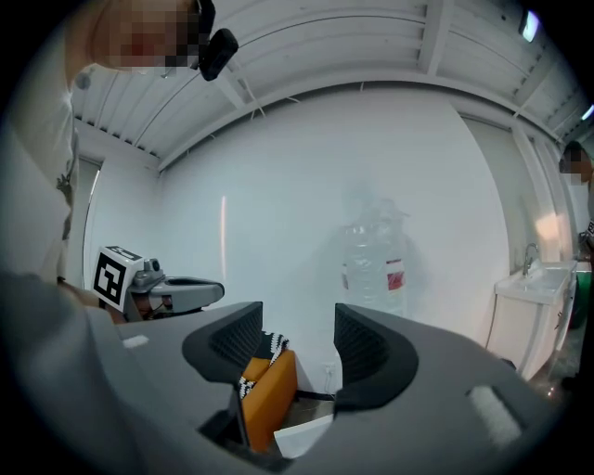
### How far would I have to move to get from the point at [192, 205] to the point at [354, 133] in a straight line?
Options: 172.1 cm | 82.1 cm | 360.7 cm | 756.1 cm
172.1 cm

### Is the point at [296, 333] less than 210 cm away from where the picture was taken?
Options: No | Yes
Yes

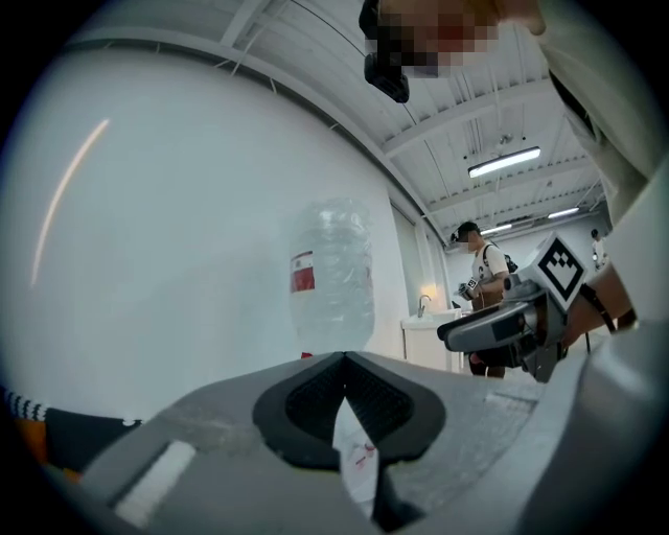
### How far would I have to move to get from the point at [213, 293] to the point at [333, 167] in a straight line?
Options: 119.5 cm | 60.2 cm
119.5 cm

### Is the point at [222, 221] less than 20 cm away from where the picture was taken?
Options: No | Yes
No

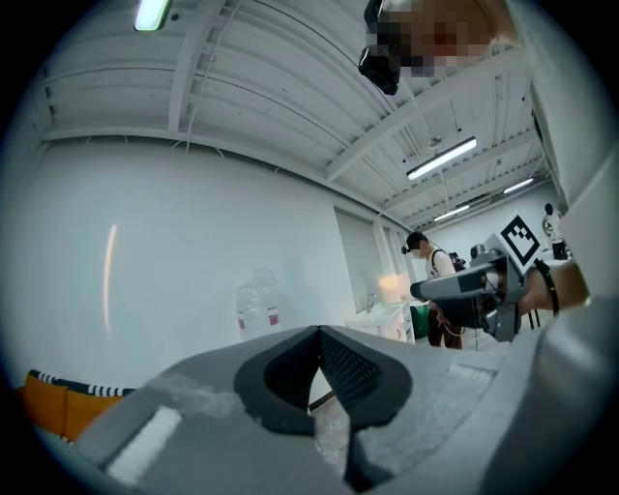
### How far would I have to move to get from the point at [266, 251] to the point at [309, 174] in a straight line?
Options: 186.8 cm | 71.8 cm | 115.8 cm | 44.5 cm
115.8 cm

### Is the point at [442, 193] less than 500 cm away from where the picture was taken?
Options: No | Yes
Yes

